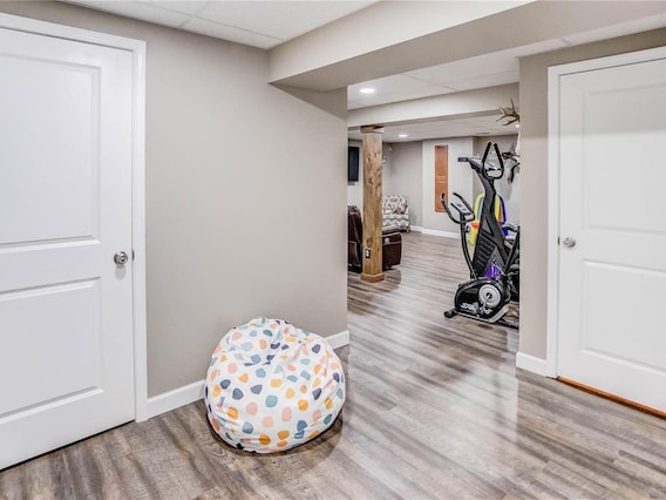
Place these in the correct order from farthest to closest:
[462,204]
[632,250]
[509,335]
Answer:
1. [462,204]
2. [509,335]
3. [632,250]

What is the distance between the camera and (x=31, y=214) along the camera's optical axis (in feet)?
6.69

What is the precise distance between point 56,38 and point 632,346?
3.52 m

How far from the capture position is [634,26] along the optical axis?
8.10ft

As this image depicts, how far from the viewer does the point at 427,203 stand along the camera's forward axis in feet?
35.3

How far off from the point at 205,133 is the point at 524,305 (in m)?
2.44

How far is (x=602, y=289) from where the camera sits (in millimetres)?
2831

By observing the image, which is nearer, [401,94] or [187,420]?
[187,420]

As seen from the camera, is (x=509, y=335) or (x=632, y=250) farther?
(x=509, y=335)

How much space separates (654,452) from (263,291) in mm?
2310

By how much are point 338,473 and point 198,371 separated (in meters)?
1.12

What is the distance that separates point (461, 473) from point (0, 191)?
2.44 m

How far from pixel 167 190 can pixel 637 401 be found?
9.91 ft

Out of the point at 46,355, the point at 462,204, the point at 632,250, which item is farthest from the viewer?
the point at 462,204

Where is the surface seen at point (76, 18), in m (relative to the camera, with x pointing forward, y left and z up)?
(2.11, 1.23, 1.11)

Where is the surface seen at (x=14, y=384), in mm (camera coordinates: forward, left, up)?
(2041, 1486, -627)

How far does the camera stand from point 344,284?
143 inches

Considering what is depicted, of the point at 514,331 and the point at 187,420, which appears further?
the point at 514,331

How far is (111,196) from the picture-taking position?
228 cm

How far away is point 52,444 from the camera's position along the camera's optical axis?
2.17 m

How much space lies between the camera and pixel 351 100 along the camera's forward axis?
4900mm

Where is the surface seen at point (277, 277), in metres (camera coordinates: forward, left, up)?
(3.11, 0.39, -0.19)

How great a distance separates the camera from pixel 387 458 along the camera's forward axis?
218 cm
